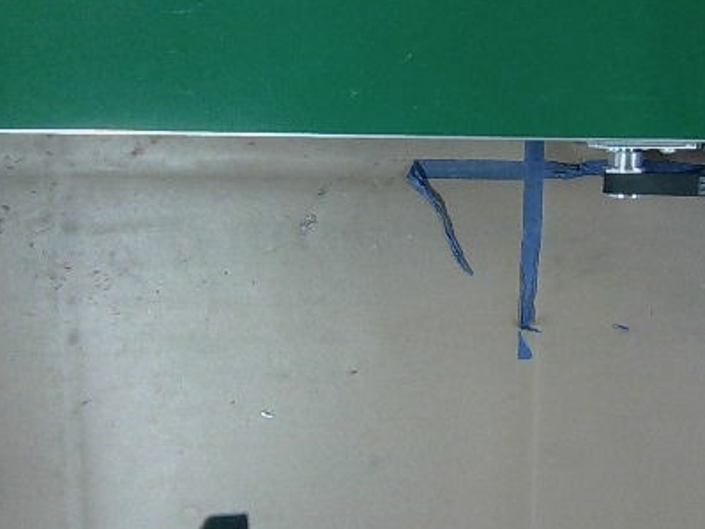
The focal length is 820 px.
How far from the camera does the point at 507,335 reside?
43.5 centimetres

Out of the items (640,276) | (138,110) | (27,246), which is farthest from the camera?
(27,246)

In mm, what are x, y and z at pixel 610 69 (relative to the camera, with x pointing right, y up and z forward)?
(110, 83, 341)

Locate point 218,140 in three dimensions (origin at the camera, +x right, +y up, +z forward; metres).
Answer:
(-0.069, 0.065, 0.435)

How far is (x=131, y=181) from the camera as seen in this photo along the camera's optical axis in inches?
17.46

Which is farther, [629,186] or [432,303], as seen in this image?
[432,303]

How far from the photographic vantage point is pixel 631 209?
16.42 inches

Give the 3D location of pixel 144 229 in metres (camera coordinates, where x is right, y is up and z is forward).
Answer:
(-0.109, 0.019, 0.447)

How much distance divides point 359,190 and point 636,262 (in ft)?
0.495

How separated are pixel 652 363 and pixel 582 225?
0.084 m

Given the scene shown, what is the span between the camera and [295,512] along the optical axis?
0.463 m

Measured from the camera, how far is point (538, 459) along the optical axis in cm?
44.4

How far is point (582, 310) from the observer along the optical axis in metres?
0.428

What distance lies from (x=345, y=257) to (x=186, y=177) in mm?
93

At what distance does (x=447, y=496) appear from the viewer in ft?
1.484

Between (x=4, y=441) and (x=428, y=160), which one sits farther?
(x=4, y=441)

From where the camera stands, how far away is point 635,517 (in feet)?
1.454

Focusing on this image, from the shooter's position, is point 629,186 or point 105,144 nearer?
point 629,186

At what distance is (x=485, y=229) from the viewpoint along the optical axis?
0.427 meters

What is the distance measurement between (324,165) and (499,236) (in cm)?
9.9

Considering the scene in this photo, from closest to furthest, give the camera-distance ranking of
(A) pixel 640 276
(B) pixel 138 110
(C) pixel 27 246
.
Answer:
(B) pixel 138 110
(A) pixel 640 276
(C) pixel 27 246

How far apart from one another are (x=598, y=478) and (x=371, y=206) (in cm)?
19.2

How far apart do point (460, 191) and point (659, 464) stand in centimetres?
18.4
